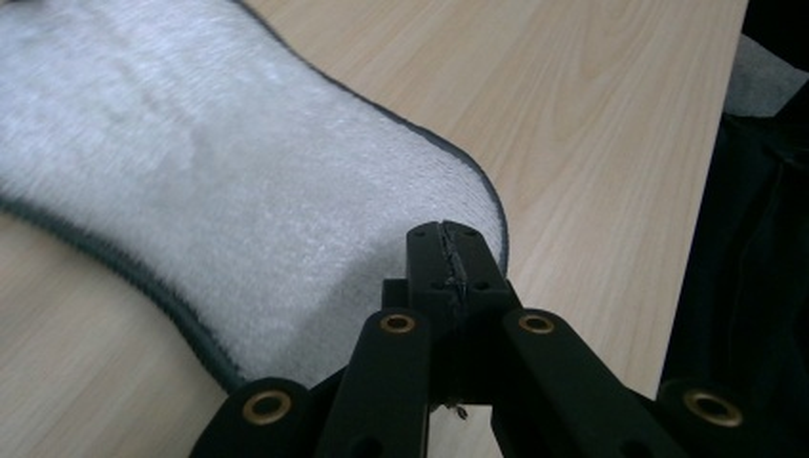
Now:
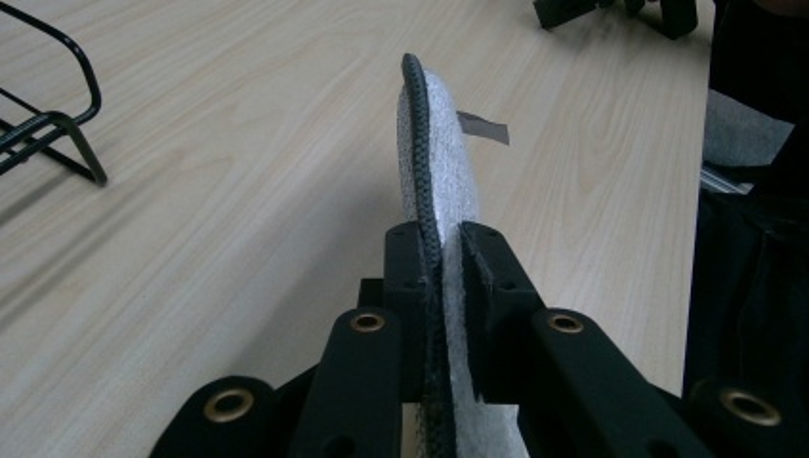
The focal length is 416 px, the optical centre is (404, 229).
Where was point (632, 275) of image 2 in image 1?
[632, 182]
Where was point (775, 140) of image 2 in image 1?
[789, 92]
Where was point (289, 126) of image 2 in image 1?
out of view
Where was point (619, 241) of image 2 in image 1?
[621, 140]
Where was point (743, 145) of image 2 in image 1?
[755, 95]
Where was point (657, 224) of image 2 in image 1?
[669, 126]
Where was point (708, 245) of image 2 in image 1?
[719, 170]
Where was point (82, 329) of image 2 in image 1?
out of view
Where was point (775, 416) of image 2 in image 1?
on the gripper
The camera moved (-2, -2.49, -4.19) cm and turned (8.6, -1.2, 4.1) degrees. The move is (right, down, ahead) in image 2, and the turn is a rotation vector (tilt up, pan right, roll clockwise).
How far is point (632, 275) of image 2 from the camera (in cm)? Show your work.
In image 1: (632, 182)
Lens distortion: small
Corrected for the turn = (632, 182) rotated by (-8.6, 1.2, -4.1) degrees = (640, 228)
Parallax in y = 228 − 275 = -47 px
Pixels from centre = 228 − 229 = -1 px
Depth = (focal length × move down − pixels from centre × move ahead) / parallax = (416 × (-2.49) − (-1) × (-4.19)) / (-47) = (-1035.84 − 4.19) / (-47) = -1040.03 / (-47) = 22.1 cm
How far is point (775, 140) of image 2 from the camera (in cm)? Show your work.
In image 1: (789, 92)
Lens distortion: small
Corrected for the turn = (789, 92) rotated by (-8.6, 1.2, -4.1) degrees = (780, 130)
Parallax in y = 130 − 140 = -10 px
Pixels from centre = 130 − 229 = -99 px
Depth = (focal length × move down − pixels from centre × move ahead) / parallax = (416 × (-2.49) − (-99) × (-4.19)) / (-10) = (-1035.84 − 414.81) / (-10) = -1450.65 / (-10) = 145.1 cm
